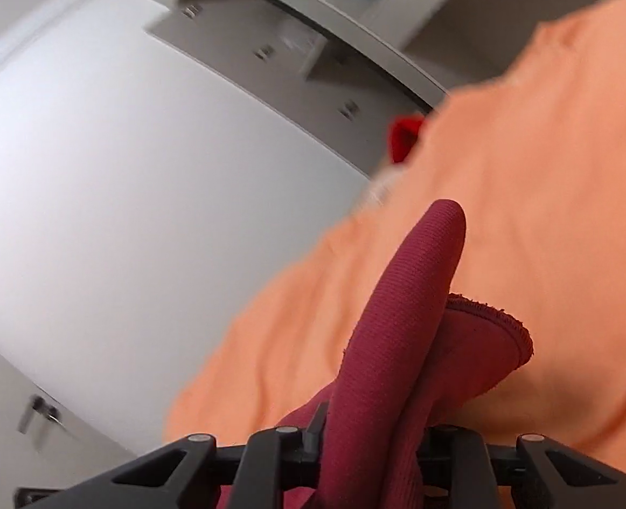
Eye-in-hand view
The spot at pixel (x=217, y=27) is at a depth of 75.6 inches.
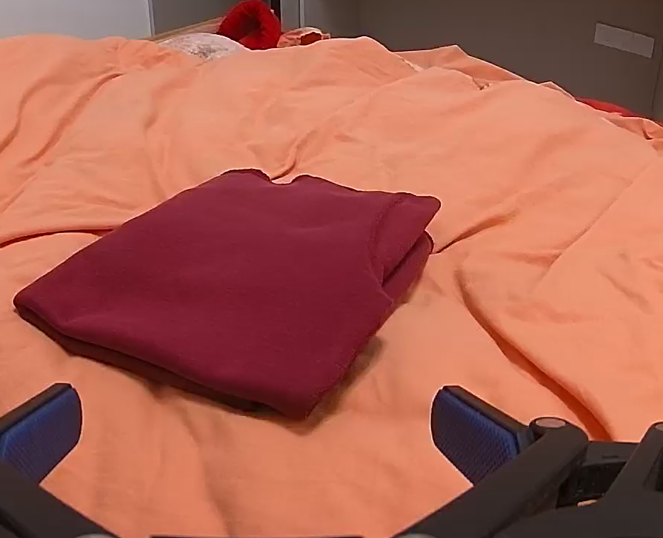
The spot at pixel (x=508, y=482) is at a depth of 2.9 inches.
